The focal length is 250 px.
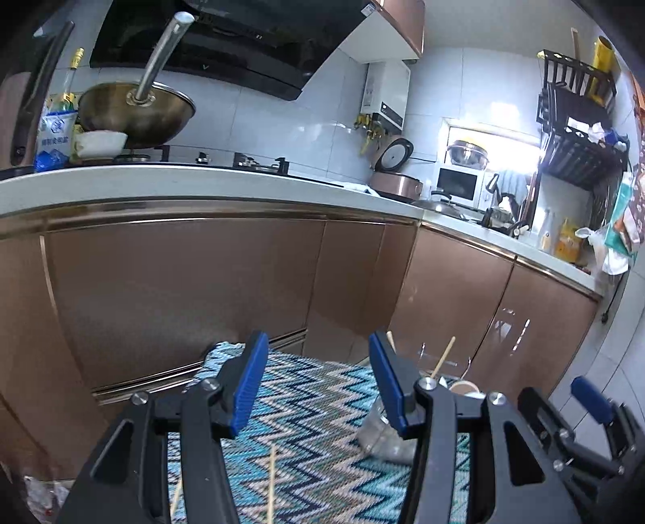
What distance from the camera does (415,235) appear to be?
1.020 m

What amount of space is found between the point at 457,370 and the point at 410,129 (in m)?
1.527

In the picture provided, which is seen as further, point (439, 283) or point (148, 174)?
point (439, 283)

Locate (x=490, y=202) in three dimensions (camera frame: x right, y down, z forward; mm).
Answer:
(986, -399, 1139)

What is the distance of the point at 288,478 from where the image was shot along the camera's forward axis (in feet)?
0.778

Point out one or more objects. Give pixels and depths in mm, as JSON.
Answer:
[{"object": "holder", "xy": [387, 435], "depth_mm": 266}, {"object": "mat", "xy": [315, 403], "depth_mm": 377}]

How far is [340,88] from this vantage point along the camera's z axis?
1.108 m

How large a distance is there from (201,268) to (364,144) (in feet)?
4.506

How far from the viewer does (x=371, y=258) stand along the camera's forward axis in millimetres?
799

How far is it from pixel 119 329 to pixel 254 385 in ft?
1.222

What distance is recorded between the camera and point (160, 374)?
1.270ft

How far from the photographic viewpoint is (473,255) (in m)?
0.853

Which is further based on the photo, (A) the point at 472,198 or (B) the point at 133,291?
(A) the point at 472,198

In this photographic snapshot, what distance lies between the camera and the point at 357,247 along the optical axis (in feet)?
2.341

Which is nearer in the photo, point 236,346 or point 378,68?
point 236,346

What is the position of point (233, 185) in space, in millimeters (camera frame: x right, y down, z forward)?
(-140, -140, 370)

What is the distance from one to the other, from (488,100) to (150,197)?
184.8cm

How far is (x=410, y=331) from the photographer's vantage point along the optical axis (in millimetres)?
1090
